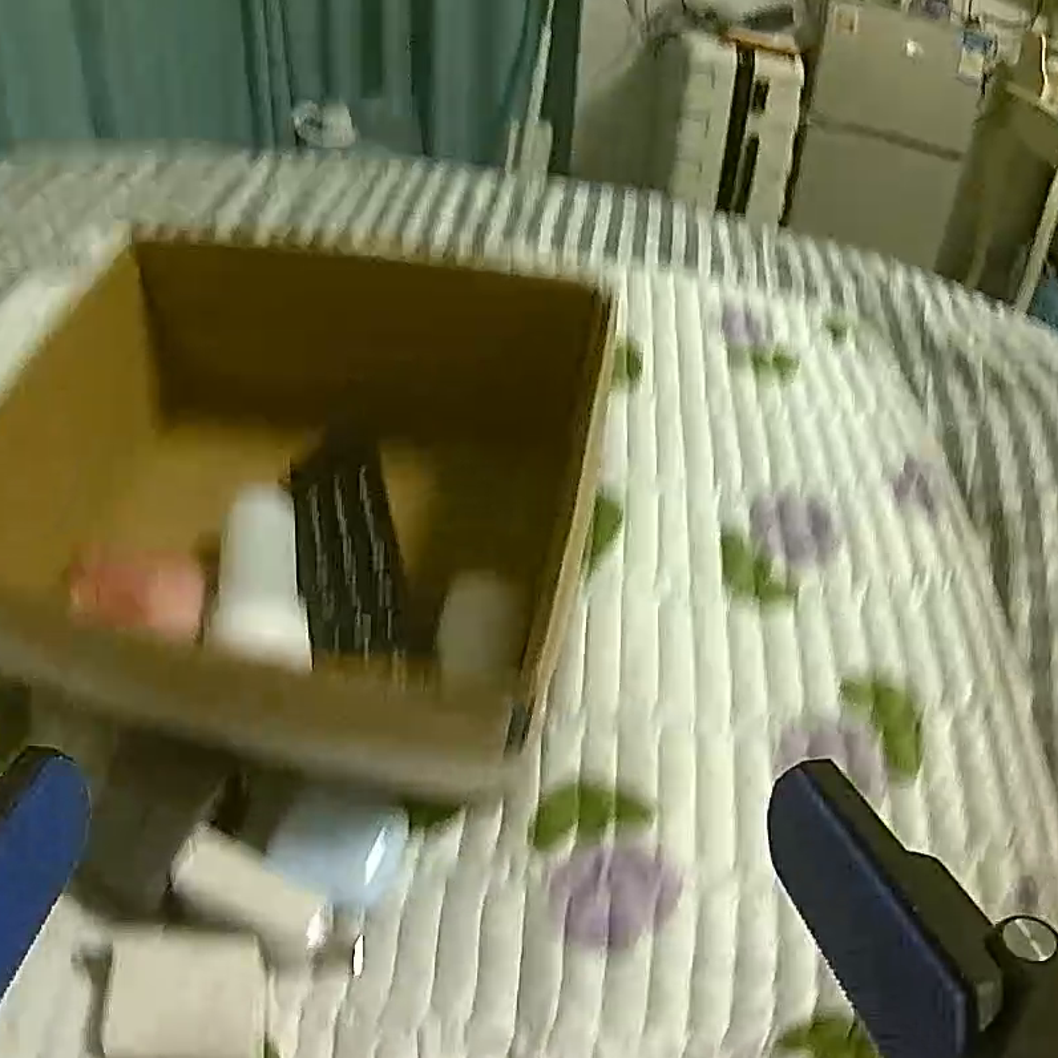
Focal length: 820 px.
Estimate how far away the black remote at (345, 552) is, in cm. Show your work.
Real span: about 4.3 cm
Opposite edges: (297, 560), (399, 545)
Apparent span = sqrt((399 - 297)^2 + (560 - 545)^2) = 103 px
Depth = focal length * real span / apparent span = 820 * 4.3 / 103 = 34.2 cm
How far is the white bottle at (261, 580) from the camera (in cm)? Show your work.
Real span: about 3.4 cm
Opposite edges: (215, 586), (297, 577)
Apparent span = sqrt((297 - 215)^2 + (586 - 577)^2) = 82 px
Depth = focal length * real span / apparent span = 820 * 3.4 / 82 = 34.0 cm
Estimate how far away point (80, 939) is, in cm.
25.3
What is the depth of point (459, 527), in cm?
37.6
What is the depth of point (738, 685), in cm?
30.8
